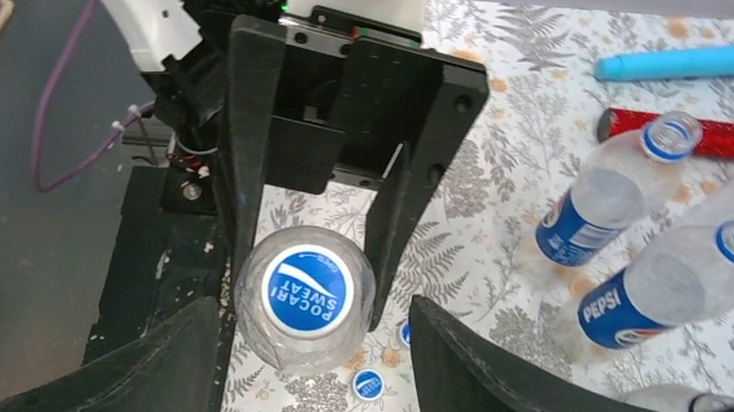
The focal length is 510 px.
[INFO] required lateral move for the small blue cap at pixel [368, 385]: Right
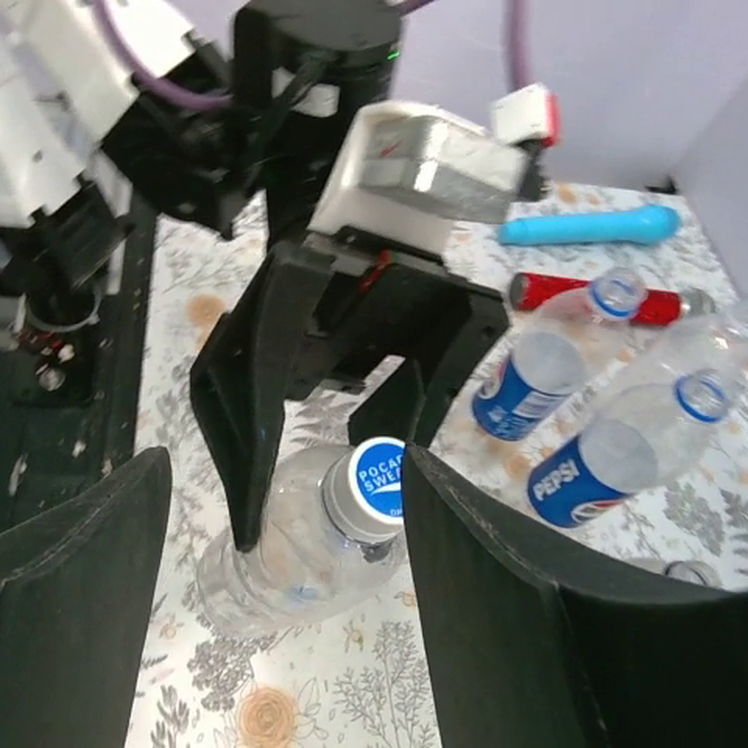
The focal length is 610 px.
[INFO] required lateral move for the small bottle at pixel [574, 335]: Right
